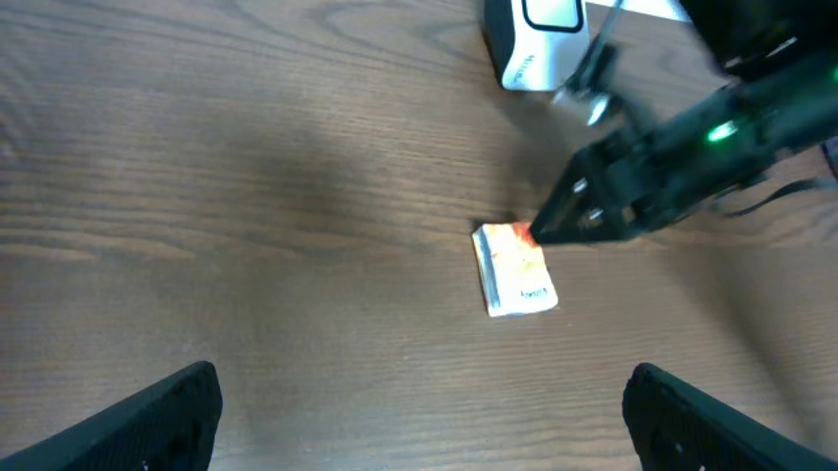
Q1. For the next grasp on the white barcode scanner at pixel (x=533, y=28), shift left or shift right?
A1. Right

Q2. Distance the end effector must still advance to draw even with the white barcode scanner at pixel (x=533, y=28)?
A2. 0.379 meters

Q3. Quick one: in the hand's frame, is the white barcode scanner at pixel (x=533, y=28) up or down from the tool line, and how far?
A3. Up by 0.073 meters

